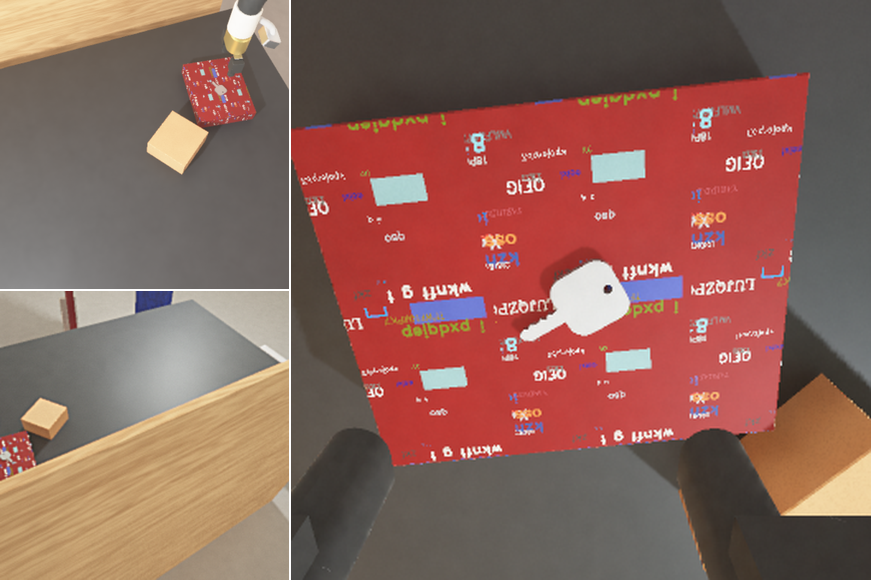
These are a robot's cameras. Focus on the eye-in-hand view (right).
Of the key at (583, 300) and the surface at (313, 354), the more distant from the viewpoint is the surface at (313, 354).
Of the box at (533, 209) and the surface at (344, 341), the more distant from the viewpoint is the surface at (344, 341).
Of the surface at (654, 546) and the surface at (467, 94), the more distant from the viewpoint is the surface at (654, 546).
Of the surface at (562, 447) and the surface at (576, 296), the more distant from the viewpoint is the surface at (562, 447).
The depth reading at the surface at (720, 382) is 21.3 centimeters.
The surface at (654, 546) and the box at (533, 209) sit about 24.3 centimeters from each other.
